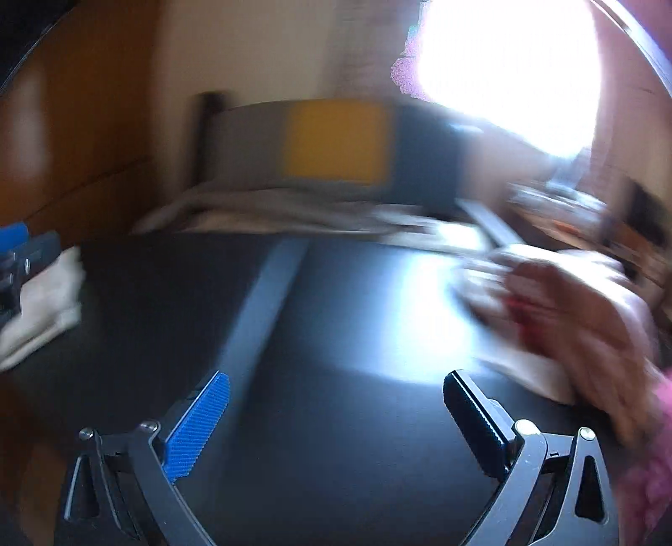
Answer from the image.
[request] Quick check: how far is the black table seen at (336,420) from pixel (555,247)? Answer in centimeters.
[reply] Roughly 116.8 cm.
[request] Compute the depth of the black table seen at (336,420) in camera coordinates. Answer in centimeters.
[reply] Roughly 24.6 cm.
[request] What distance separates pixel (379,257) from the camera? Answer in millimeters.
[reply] Roughly 510 mm.
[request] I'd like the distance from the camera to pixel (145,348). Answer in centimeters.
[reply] Roughly 28.8 cm.
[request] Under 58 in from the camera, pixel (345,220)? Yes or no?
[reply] Yes.
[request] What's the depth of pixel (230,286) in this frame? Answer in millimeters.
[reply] Roughly 408 mm.
